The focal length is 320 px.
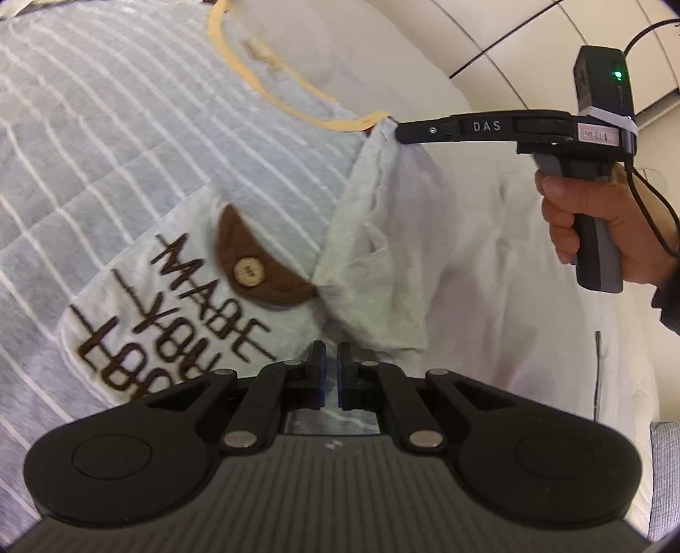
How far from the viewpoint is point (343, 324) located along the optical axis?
0.183 meters

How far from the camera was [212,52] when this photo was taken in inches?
7.62

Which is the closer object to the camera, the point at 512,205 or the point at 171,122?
the point at 171,122

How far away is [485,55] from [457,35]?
0.661ft

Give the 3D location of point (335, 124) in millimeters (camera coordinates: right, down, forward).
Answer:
(2, -124, 249)

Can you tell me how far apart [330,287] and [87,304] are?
13.0 cm

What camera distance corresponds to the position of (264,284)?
6.56 inches

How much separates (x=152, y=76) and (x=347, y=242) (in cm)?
17.7

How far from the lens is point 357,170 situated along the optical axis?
23.6 cm

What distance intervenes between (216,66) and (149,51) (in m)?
0.056

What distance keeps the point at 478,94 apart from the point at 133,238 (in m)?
2.007

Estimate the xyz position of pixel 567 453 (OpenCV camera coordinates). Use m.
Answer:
(0.050, 0.039, 0.045)

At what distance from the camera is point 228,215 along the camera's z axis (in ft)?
0.544

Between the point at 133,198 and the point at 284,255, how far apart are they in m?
0.091

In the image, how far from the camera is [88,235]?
0.362 ft

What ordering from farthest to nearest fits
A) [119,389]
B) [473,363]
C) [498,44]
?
[498,44]
[473,363]
[119,389]

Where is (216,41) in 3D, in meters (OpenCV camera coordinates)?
(-0.098, -0.192, 0.199)

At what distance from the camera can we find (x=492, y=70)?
4.609ft

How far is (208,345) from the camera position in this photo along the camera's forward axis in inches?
5.35

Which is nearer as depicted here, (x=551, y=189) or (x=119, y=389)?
(x=119, y=389)

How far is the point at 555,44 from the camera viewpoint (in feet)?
3.634

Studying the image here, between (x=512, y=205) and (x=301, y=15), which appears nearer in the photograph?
(x=301, y=15)

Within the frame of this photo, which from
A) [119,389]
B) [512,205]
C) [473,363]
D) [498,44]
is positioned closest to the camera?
[119,389]
